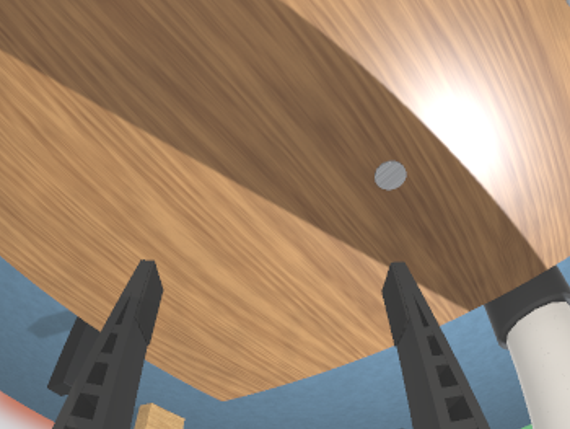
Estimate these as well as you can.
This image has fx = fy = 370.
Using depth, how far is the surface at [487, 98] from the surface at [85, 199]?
Approximately 26.6 cm

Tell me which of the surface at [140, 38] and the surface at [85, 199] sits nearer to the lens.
The surface at [140, 38]

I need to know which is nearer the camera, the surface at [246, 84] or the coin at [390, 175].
The surface at [246, 84]

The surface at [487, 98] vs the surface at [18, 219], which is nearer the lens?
The surface at [487, 98]

